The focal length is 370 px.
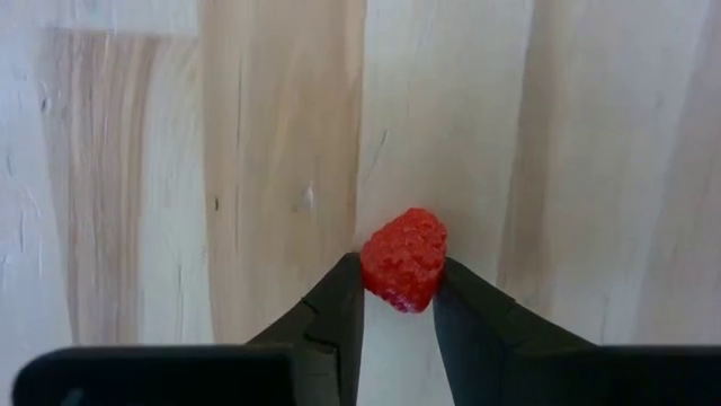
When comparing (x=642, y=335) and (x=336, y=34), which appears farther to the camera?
(x=642, y=335)

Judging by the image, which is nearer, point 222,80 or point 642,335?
point 222,80

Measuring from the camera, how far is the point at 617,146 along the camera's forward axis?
0.336 feet

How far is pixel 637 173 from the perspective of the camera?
0.343 feet

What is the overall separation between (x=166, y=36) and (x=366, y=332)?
100mm

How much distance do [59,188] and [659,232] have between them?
175 mm

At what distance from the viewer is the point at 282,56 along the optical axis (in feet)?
0.312

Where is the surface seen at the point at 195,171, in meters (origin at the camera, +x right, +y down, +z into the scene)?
(-0.047, -0.010, 0.101)

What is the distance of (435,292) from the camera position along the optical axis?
95 mm

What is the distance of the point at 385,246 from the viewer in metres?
0.096

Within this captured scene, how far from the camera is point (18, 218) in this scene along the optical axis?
103 mm

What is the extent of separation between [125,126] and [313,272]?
0.065m

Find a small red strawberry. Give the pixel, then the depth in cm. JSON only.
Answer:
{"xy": [402, 259], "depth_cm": 9.4}

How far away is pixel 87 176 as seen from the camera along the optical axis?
10.1cm

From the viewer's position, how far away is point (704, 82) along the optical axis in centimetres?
9.9

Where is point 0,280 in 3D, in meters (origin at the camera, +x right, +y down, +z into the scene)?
(-0.107, 0.022, 0.107)
